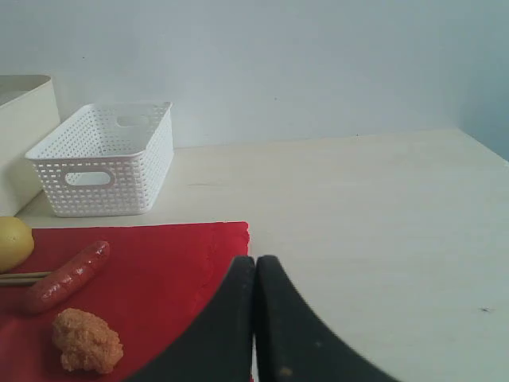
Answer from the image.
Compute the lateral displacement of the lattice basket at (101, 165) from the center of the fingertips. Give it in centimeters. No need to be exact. 18 cm to the left
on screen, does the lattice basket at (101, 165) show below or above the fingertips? above
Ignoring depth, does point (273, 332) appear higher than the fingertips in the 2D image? no
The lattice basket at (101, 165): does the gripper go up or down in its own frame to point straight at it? down
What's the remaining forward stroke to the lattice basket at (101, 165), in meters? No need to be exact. 0.35 m
